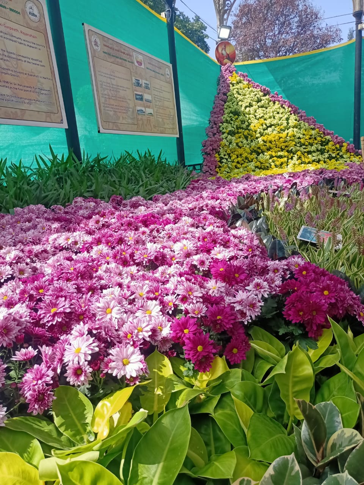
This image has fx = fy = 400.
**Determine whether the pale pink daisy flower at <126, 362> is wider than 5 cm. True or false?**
true

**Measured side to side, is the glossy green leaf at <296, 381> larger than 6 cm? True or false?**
true

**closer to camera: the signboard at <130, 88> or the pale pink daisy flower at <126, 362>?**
the pale pink daisy flower

